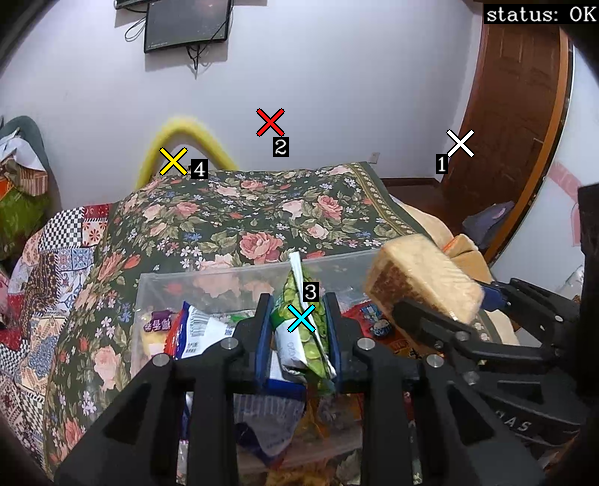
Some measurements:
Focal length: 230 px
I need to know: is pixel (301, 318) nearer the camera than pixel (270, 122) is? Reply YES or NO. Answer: YES
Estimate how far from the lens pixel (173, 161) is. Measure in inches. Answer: 41.3 inches
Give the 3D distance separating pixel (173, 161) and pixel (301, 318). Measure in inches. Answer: 49.6 inches
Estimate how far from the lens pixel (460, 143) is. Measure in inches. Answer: 60.9 inches
